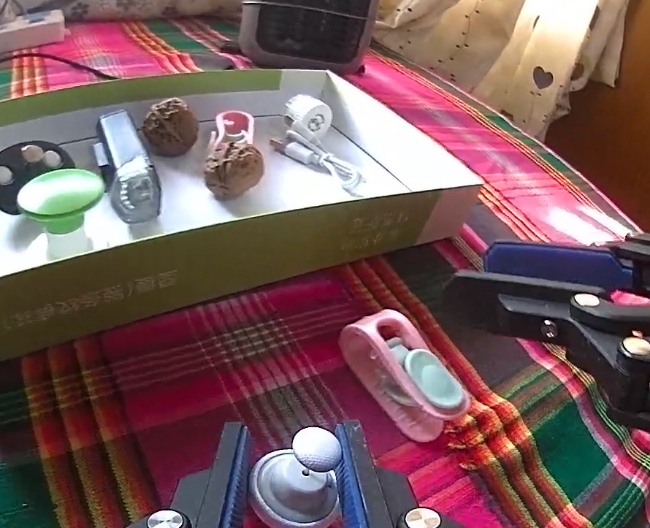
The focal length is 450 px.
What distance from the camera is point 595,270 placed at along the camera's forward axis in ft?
0.48

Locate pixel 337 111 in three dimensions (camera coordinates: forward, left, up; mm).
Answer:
(297, -10, 105)

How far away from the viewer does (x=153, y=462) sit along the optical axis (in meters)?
0.11

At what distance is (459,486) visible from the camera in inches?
5.14

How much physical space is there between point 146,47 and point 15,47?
0.475 ft

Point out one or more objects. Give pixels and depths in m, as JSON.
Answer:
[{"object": "bike light", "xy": [131, 167], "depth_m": 0.167}, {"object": "mint disc", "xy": [436, 380], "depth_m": 0.134}, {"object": "black disc", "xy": [21, 171], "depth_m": 0.162}, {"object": "grey heater", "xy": [310, 10], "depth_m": 0.351}, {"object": "green suction knob", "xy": [58, 200], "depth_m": 0.135}, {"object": "shallow green-and-white box", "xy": [174, 291], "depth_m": 0.146}]

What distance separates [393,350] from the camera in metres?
0.14

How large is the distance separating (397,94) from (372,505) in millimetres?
408

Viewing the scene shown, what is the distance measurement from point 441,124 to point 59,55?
0.35 metres

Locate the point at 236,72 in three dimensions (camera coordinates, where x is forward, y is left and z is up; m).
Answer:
(0.258, 0.052, 0.120)

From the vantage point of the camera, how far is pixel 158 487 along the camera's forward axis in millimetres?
108

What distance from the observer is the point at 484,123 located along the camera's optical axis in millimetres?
436

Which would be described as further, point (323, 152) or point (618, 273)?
point (323, 152)

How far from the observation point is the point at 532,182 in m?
0.34

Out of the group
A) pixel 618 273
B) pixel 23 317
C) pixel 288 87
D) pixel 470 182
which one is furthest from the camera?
pixel 288 87

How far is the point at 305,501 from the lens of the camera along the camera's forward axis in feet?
0.32

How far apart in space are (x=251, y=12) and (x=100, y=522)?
387 mm

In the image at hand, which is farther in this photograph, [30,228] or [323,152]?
[323,152]
